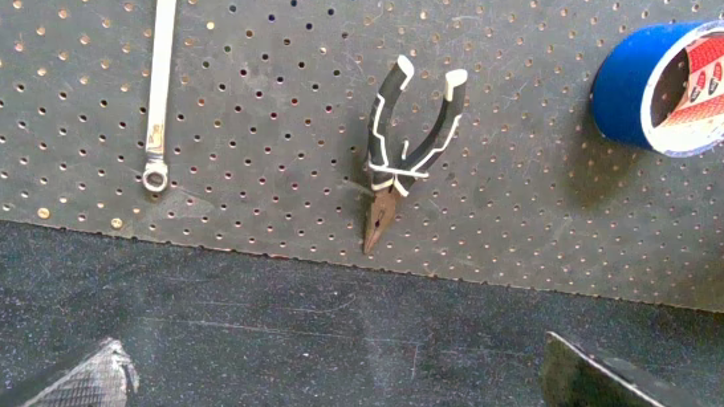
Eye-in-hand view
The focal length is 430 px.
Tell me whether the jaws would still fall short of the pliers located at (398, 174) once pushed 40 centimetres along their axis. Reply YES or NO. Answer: NO.
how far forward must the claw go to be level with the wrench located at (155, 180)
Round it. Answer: Still 9 inches.
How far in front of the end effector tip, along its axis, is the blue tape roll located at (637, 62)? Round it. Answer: Approximately 10 inches.
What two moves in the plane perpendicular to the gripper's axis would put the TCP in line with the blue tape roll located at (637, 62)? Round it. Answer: Move the gripper 8 inches right and 1 inch up.
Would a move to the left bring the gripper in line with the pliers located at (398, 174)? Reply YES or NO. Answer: NO.
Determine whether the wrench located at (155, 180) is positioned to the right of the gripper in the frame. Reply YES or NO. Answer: NO.
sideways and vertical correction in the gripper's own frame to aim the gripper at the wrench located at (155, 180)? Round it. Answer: The sideways and vertical offset from the gripper's axis to the wrench located at (155, 180) is 6 inches left and 2 inches down.
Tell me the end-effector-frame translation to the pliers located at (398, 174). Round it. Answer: The TCP reaches the pliers located at (398, 174) after a tool-frame translation of 2 inches right, 2 inches down and 9 inches forward.
